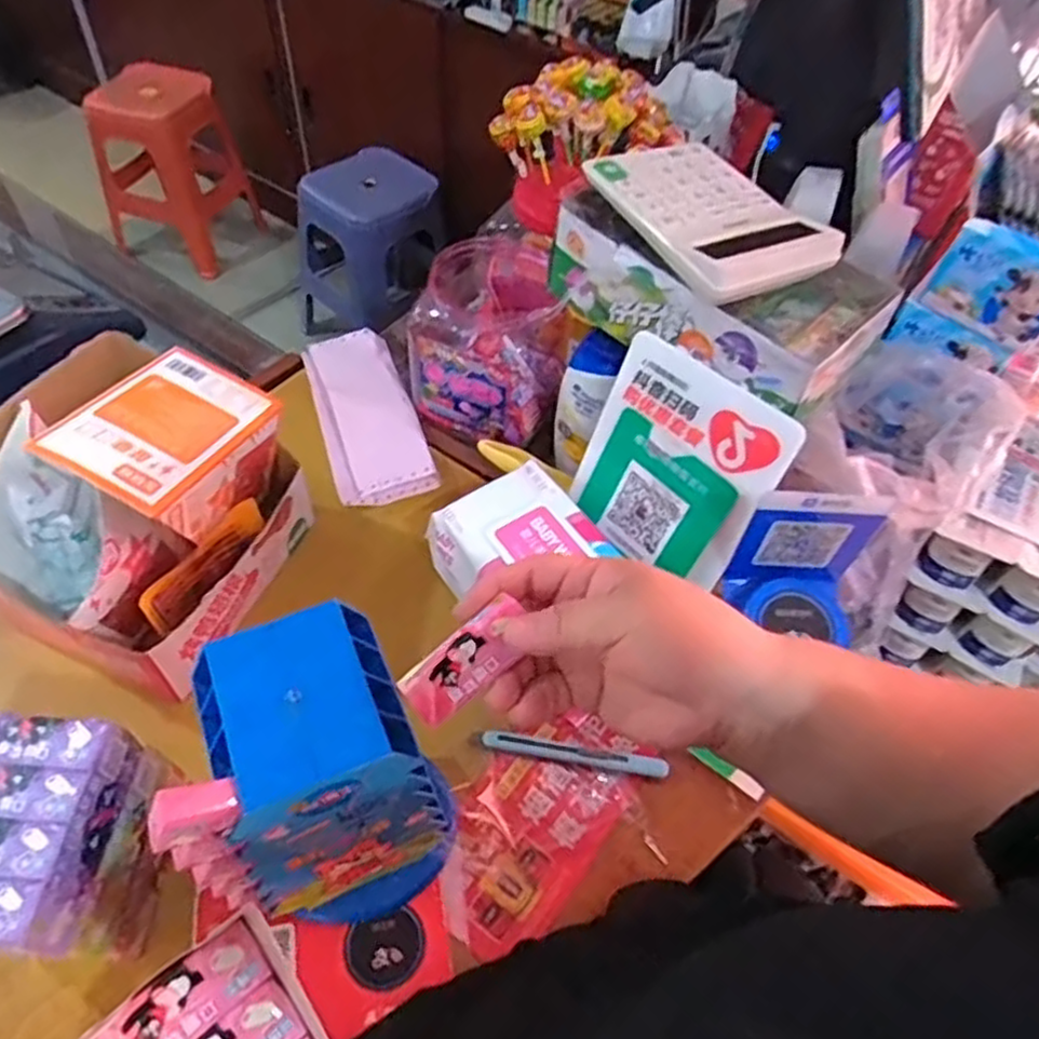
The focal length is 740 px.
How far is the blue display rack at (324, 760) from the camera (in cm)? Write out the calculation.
Edges: (266, 623), (374, 919)
Physical span ~ 18.1 cm
Apparent span = sqrt((374 - 266)**2 + (919 - 623)**2) = 315 px
Distance from the camera = focal length * physical span / apparent span = 740 * 18.1 / 315 = 42.5 cm
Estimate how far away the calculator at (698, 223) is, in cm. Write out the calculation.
Edges: (601, 157), (799, 281)
Physical span ~ 17.0 cm
Apparent span = sqrt((799 - 601)**2 + (281 - 157)**2) = 234 px
Distance from the camera = focal length * physical span / apparent span = 740 * 17.0 / 234 = 53.8 cm
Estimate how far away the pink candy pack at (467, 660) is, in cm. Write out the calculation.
Edges: (408, 706), (523, 609)
Physical span ~ 7.0 cm
Apparent span = sqrt((523 - 408)**2 + (706 - 609)**2) = 150 px
Distance from the camera = focal length * physical span / apparent span = 740 * 7.0 / 150 = 34.5 cm
